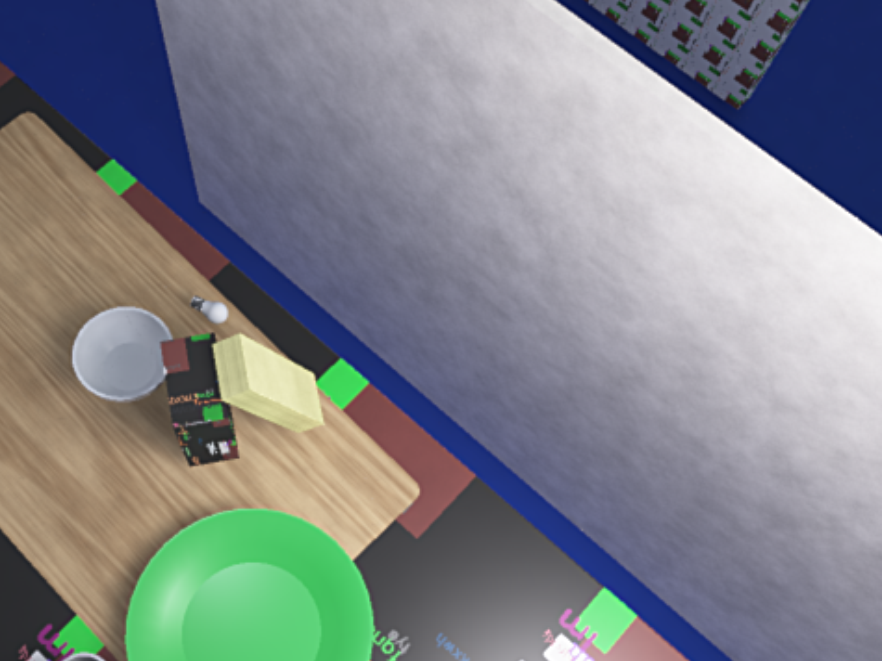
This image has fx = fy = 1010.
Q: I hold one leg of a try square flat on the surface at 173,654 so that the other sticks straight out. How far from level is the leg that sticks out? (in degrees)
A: 71
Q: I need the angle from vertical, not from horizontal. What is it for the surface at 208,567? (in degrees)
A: 72
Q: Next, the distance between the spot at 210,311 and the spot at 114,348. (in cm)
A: 10.9
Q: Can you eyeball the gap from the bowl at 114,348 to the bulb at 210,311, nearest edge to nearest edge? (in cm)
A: 4.4
